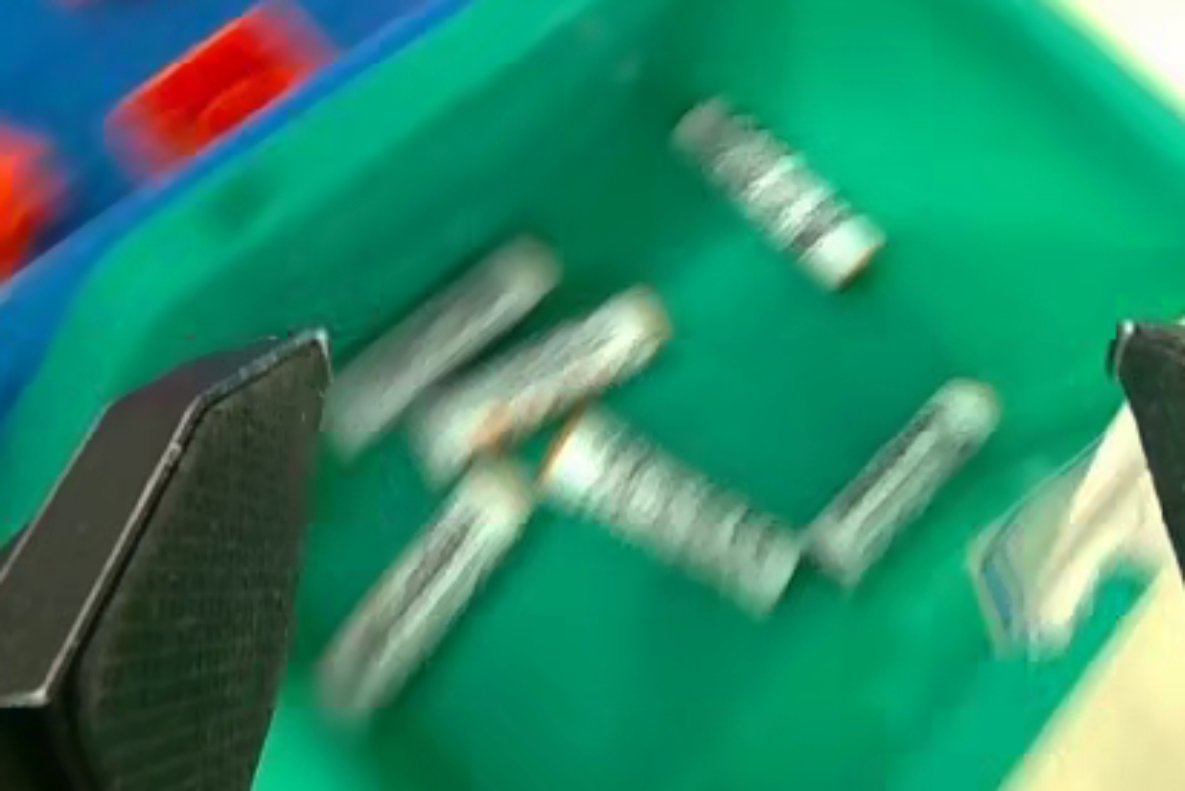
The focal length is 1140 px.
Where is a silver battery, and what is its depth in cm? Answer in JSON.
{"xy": [887, 496], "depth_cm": 22.8}
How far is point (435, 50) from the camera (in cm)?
16.3
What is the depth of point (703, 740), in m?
0.208
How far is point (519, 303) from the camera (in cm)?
22.7
